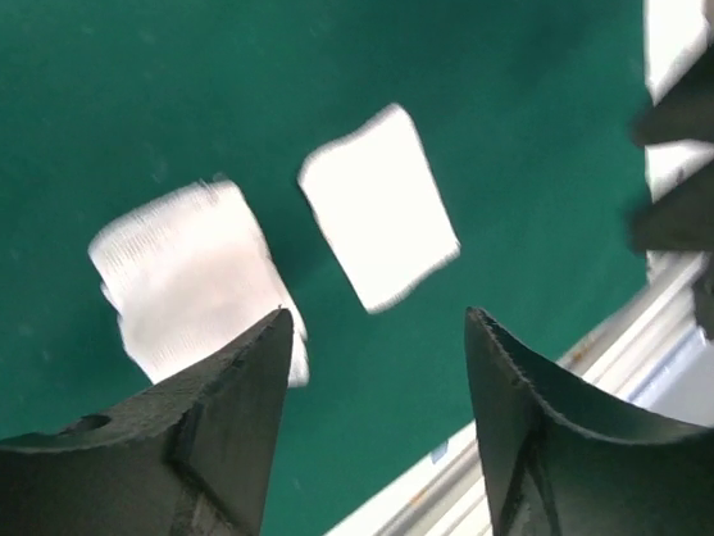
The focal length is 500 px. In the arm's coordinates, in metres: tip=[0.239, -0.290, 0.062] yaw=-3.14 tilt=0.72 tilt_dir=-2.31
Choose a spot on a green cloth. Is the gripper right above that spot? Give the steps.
Green cloth: at (169, 54)
Going straight down, the gripper lands at: (320, 263)
Offset right in the picture ≈ -0.042 m
Offset up in the picture ≈ 0.073 m
Picture right, in the arm's axes = (cos(yaw), sin(yaw)) = (cos(-3.14), sin(-3.14)) = (-1.000, -0.002)
Picture up, in the arm's axes = (-sin(yaw), cos(yaw)) = (0.002, -1.000)
Move = offset right * picture right + offset up * picture up = -0.042 * (-1.000, -0.002) + 0.073 * (0.002, -1.000) = (0.042, -0.073) m
Goal = tip + move = (0.239, -0.290) + (0.042, -0.073) = (0.281, -0.363) m
Distance to move = sqrt(0.042^2 + (-0.073)^2) = 0.084 m
Lined up (within 0.02 m)? 0.084 >= 0.02, so no
